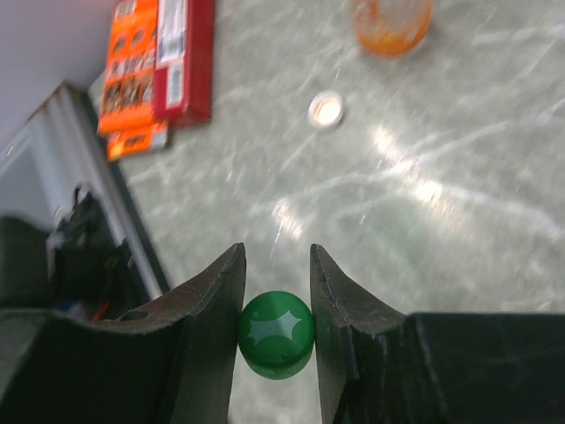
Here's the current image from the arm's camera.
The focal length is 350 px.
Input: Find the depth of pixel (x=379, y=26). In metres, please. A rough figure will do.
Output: 0.27 metres
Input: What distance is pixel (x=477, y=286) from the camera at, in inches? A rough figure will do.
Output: 10 inches
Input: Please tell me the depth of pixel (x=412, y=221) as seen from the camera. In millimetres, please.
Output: 282 millimetres
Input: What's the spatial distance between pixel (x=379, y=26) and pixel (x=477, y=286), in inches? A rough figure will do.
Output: 8 inches
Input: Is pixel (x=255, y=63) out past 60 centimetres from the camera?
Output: no
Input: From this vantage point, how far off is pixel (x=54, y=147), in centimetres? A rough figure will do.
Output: 49 centimetres
